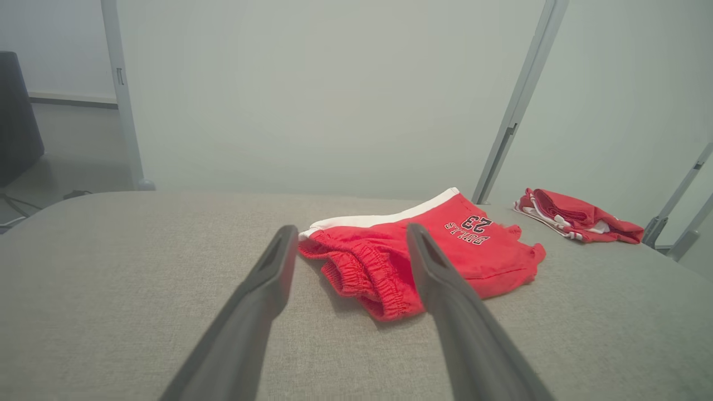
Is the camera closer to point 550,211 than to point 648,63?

yes

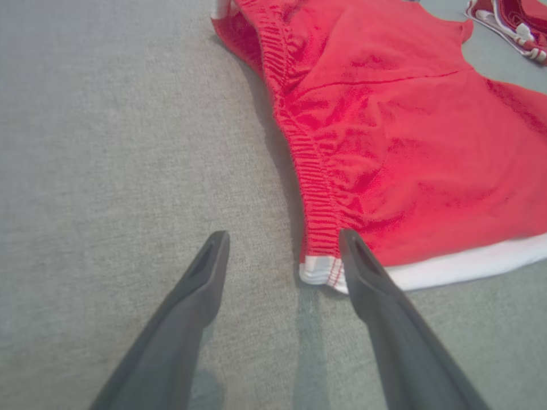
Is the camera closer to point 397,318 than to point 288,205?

yes

